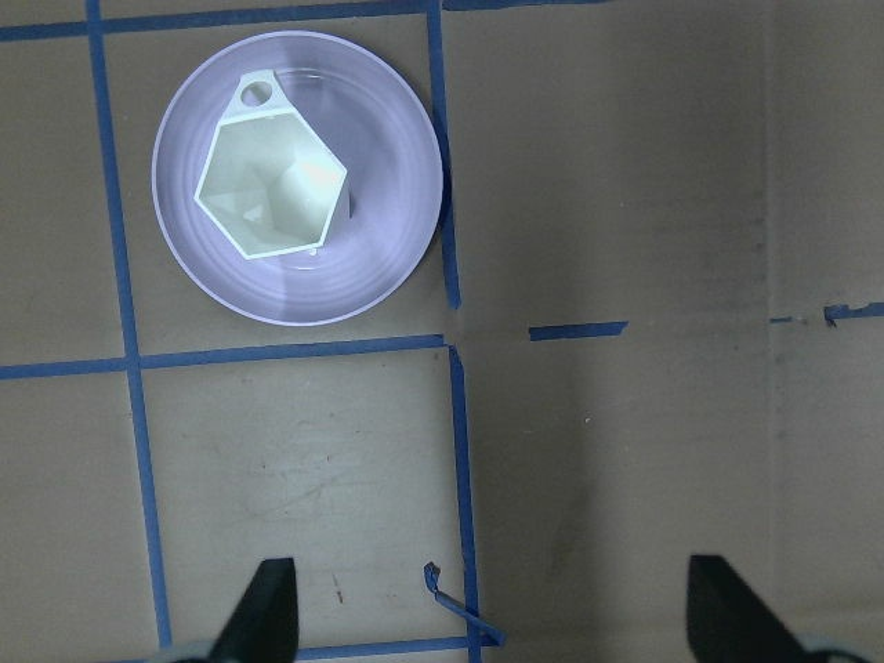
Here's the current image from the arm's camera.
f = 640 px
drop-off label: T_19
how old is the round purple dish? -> Can't tell its age from a photo.
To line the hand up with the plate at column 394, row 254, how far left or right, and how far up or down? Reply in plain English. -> Shift 5.0 cm left and 8.2 cm up.
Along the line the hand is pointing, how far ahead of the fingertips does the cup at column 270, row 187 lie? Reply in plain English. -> 30.3 cm.
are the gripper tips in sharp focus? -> No, they're blurry.
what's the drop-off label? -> The drop-off label is T_19.
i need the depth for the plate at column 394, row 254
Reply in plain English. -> Looks like 46.3 cm.
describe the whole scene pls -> A brown, cardboard-like surface is marked with a grid of blue tape, and some of the tape is missing or peeling on the right and near the bottom. A round light purple dish with a pale, angular-sided cup on it sits toward the upper left. Two dark gripper tips show at the bottom edge.
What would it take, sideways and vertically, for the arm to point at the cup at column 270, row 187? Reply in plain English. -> Move 13.6 cm left and 12.9 cm up to align with the cup at column 270, row 187.
